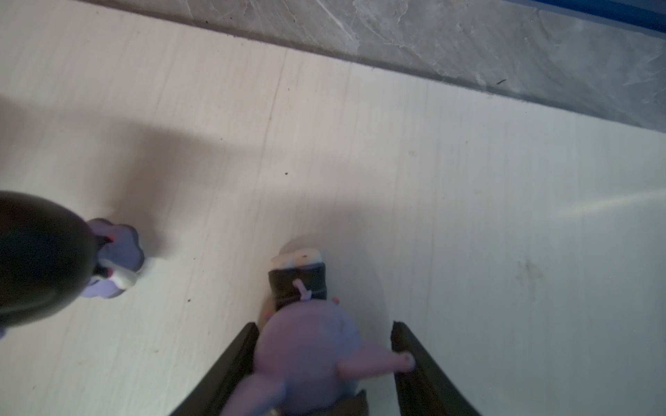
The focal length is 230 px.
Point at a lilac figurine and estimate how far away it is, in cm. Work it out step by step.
Pixel: (121, 257)
Edges: (111, 297), (117, 224)
Apparent span = sqrt((117 - 111)^2 + (297 - 224)^2) = 73 px
Real span: about 2.7 cm
Distance = focal length * real span / apparent span = 230 * 2.7 / 73 = 8.5 cm
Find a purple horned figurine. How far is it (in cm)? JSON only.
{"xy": [313, 356], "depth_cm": 6.7}
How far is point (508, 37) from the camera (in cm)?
22.4
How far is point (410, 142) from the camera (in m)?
0.122
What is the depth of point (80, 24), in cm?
12.0
